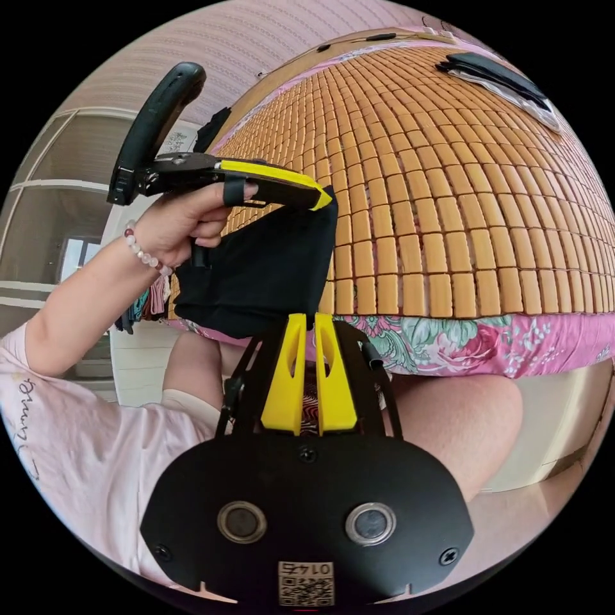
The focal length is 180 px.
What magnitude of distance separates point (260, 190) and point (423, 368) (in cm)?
22.4

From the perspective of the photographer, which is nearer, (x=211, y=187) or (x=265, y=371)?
(x=265, y=371)

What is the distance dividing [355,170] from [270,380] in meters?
0.243

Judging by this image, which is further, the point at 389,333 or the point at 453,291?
the point at 389,333

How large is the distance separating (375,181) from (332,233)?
0.082 metres

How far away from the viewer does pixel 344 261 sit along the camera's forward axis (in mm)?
186

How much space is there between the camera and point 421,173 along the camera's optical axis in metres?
0.132

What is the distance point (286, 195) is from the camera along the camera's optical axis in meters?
0.133

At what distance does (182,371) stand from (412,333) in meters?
0.505

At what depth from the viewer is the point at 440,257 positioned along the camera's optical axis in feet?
0.424

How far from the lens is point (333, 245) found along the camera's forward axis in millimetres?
192

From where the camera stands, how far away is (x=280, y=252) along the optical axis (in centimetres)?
21.7

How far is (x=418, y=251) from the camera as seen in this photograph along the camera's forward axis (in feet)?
0.462

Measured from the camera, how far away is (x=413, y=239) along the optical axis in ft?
0.469

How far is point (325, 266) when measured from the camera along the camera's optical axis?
188mm

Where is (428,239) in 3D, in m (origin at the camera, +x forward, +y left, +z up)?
(0.134, -0.109, 0.068)

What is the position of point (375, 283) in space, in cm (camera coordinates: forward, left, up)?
(16.7, -6.4, 2.9)

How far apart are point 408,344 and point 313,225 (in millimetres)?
164

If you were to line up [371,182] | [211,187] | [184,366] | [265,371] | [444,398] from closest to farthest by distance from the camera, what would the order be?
[265,371], [211,187], [444,398], [371,182], [184,366]

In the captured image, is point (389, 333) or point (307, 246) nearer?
point (389, 333)

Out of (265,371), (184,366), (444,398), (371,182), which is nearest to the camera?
(265,371)

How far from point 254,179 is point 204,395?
43.2cm

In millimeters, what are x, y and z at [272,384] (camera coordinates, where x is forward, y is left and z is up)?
(72, 16, -30)
